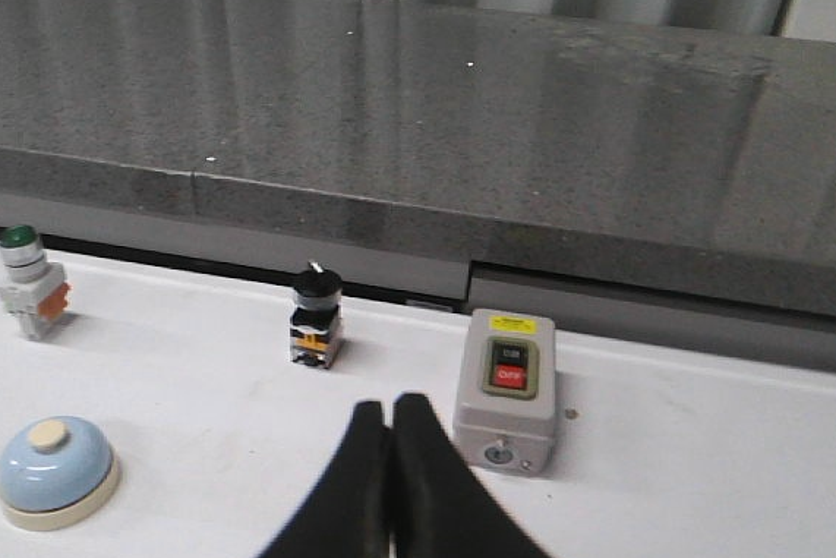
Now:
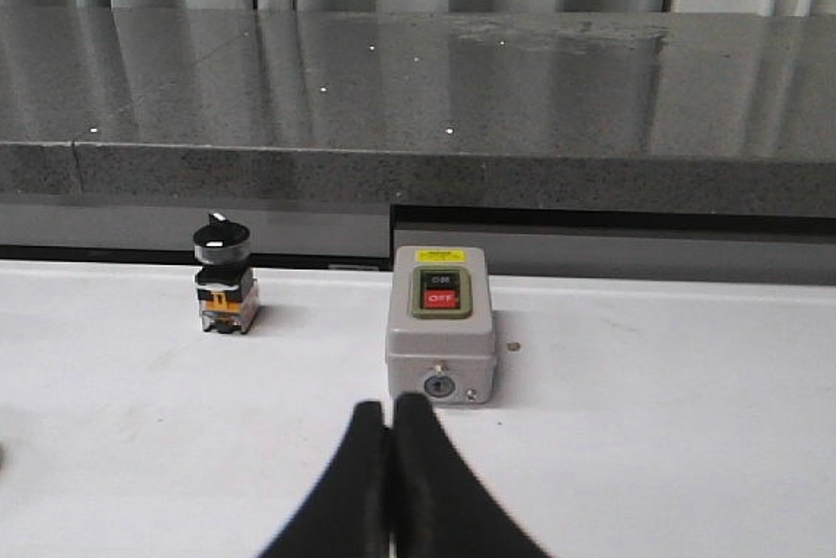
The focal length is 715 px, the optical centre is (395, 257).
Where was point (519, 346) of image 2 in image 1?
[576, 414]
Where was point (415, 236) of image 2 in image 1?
[491, 287]
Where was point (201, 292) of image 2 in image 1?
[294, 331]
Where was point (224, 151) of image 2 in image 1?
[324, 194]
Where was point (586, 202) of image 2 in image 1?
[659, 282]
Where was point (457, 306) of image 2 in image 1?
[523, 387]
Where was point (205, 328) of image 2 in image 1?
[294, 359]
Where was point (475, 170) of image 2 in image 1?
[555, 240]
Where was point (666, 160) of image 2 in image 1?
[743, 255]
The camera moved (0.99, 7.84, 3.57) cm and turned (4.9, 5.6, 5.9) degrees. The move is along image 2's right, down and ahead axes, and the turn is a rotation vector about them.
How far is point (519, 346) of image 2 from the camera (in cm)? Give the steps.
In image 1: (576, 414)
Lens distortion: small
With the camera's turn undone = (576, 414) rotated by (-4.9, -5.6, -5.9) degrees = (525, 459)
Disparity in y = 459 - 346 = 113 px
Pixels from centre = 459 - 257 = 202 px
Depth = (focal length * move down - pixels from centre * move ahead) / disparity = (715 * 7.84 - 202 * 3.57) / 113 = (5605.6 - 721.14) / 113 = 4884.46 / 113 = 43.2 cm
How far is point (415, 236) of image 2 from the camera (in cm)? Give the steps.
In image 1: (491, 287)
Lens distortion: small
With the camera's turn undone = (491, 287) rotated by (-4.9, -5.6, -5.9) degrees = (427, 342)
Disparity in y = 342 - 236 = 106 px
Pixels from centre = 342 - 257 = 85 px
Depth = (focal length * move down - pixels from centre * move ahead) / disparity = (715 * 7.84 - 85 * 3.57) / 106 = (5605.6 - 303.45) / 106 = 5302.15 / 106 = 50.0 cm
